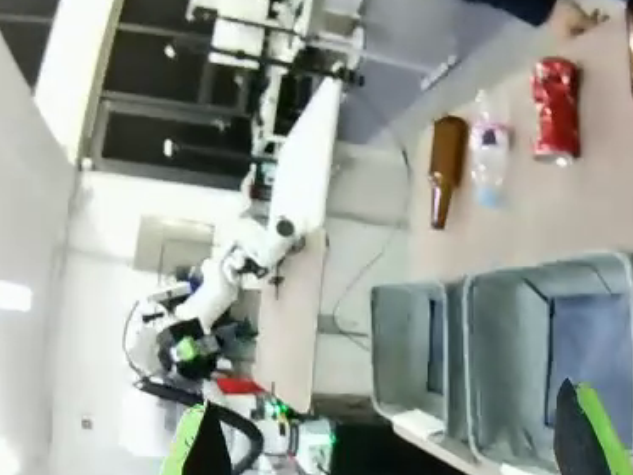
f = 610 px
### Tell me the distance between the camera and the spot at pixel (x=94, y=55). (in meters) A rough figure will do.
Estimated at 5.2 m.

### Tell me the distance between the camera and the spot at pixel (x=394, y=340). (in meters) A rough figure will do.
Estimated at 1.0 m.

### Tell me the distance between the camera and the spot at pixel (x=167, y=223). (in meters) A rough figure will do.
Estimated at 5.8 m.

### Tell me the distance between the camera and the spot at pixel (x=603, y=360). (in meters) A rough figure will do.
Estimated at 0.6 m.

